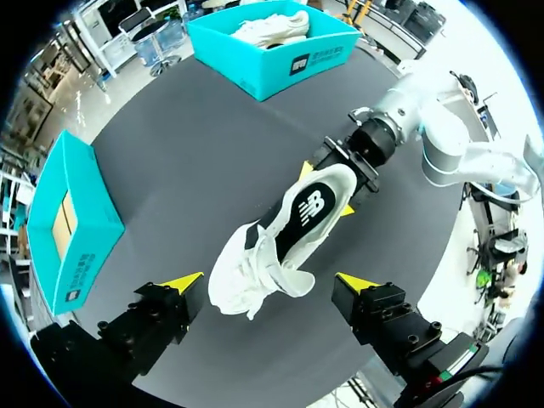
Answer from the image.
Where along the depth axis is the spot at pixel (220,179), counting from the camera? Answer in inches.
I'd say 12.5 in.
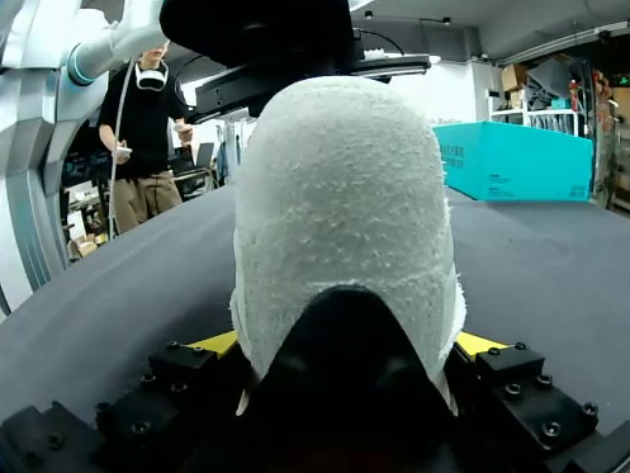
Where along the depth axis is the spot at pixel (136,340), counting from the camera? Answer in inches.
I'd say 5.7 in.
